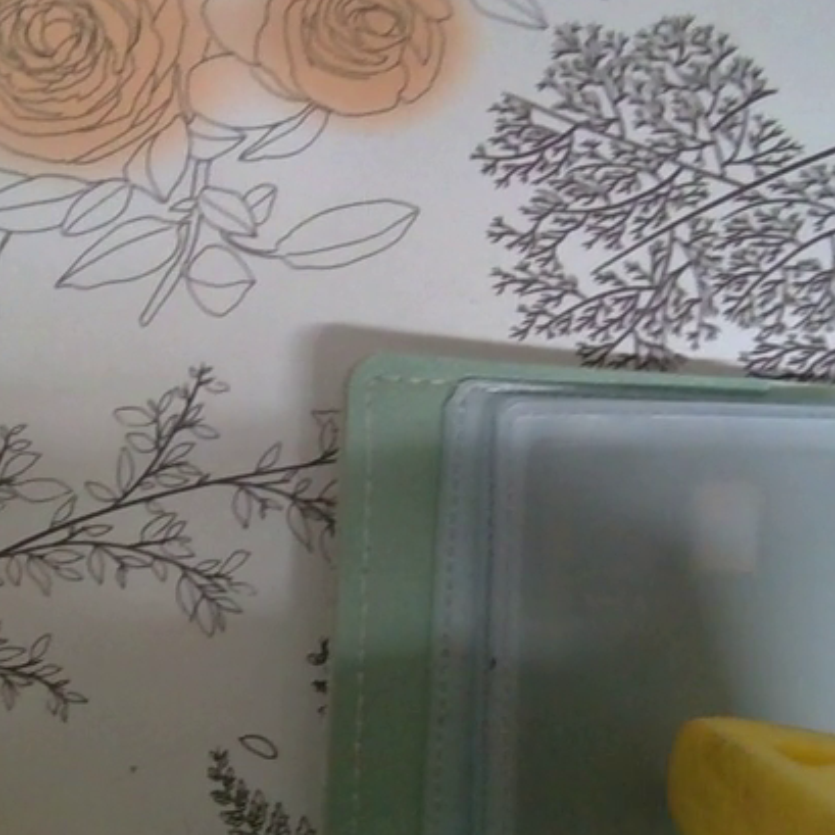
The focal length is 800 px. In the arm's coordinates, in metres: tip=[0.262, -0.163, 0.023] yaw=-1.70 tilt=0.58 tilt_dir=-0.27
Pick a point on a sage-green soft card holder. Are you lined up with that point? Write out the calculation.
Sage-green soft card holder: at (501, 729)
Where the gripper would land: (327, 732)
Offset right in the image ≈ 0.023 m
Offset up in the image ≈ 0.000 m
Image right, in the arm's axes = (cos(yaw), sin(yaw)) = (cos(-1.70), sin(-1.70)) = (-0.129, -0.992)
Image up, in the arm's axes = (-sin(yaw), cos(yaw)) = (0.992, -0.129)
Move = offset right * image right + offset up * image up = 0.023 * (-0.129, -0.992) + 0.000 * (0.992, -0.129) = (-0.003, -0.023) m
Goal = tip + move = (0.262, -0.163) + (-0.003, -0.023) = (0.259, -0.186) m
Length of the move = sqrt((-0.003)^2 + (-0.023)^2) = 0.023 m
Lined up (within 0.02 m)? 0.023 >= 0.02, so no
